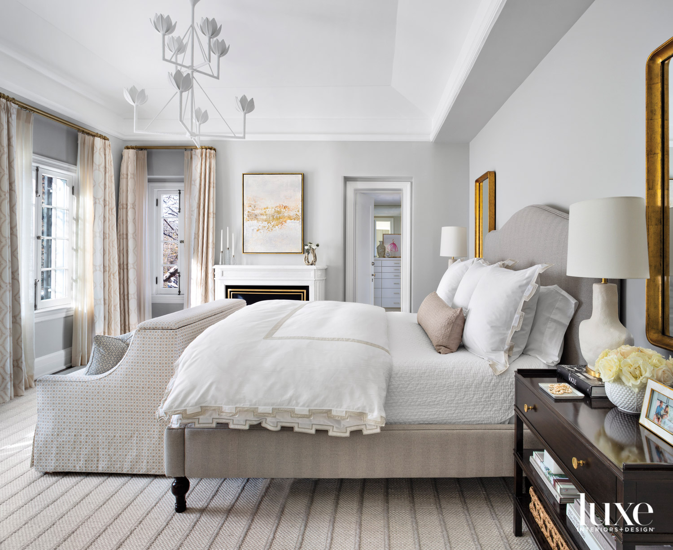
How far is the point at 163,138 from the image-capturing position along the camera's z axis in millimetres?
4797

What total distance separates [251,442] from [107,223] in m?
3.58

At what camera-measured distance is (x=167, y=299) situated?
4.94 metres

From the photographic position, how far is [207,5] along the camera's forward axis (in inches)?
112

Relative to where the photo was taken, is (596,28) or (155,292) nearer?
(596,28)

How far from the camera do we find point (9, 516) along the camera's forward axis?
5.49 ft

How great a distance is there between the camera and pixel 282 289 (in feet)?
15.2

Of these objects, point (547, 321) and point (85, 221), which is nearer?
point (547, 321)

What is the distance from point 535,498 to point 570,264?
825 millimetres

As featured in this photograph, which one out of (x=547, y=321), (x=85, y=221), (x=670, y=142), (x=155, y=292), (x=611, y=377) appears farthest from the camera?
(x=155, y=292)

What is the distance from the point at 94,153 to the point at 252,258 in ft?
6.45

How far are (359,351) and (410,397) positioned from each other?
0.29 meters

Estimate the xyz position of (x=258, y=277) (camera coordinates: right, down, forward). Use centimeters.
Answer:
(-91, 3, 461)

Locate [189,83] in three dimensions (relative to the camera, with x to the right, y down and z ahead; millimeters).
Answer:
(-822, -1067, 2209)

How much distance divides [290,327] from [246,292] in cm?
278

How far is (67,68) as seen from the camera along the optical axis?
3582mm

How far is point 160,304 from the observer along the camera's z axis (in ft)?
16.3

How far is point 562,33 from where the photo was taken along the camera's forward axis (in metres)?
2.32

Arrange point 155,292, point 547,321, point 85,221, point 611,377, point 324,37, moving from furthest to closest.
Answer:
1. point 155,292
2. point 85,221
3. point 324,37
4. point 547,321
5. point 611,377

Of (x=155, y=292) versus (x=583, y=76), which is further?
(x=155, y=292)

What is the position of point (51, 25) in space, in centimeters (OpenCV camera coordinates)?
(-221, -194, 307)

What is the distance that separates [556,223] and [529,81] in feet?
4.34

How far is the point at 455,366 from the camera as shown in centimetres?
174
